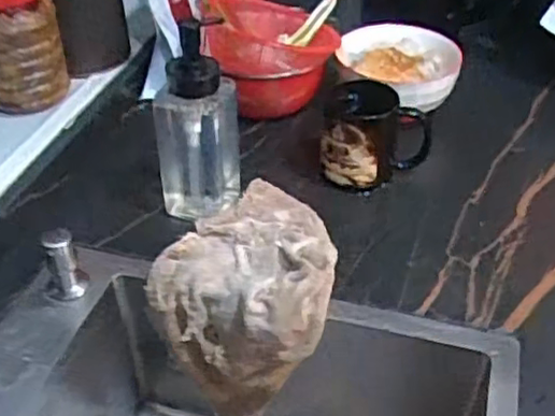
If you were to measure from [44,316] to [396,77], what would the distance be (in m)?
0.485

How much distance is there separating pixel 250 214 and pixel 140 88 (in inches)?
12.04

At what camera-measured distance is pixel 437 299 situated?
65.3 cm

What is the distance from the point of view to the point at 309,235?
2.232 feet

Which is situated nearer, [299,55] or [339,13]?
[299,55]

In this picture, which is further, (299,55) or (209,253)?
(299,55)

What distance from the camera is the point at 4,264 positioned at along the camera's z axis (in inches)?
26.51

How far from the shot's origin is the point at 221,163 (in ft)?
2.462

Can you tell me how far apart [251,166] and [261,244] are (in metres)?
0.184

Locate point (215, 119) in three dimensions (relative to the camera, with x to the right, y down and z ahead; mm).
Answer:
(-59, -85, 676)

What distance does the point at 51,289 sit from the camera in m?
0.658

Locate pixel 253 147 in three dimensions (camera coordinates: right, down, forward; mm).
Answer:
(-29, -73, 856)

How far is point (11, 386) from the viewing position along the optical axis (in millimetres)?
574

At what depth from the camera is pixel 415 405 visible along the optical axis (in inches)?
28.93

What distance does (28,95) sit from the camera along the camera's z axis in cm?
80.4

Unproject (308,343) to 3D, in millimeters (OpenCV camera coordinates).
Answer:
(28, 124, 636)

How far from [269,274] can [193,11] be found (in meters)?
0.454

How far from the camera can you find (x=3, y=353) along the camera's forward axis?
0.600 meters

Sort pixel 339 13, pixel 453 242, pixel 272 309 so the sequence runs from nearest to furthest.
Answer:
pixel 272 309
pixel 453 242
pixel 339 13

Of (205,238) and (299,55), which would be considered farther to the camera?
(299,55)

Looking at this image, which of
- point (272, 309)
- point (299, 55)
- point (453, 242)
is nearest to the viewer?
point (272, 309)

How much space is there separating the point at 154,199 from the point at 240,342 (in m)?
0.227

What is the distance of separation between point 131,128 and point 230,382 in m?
0.367
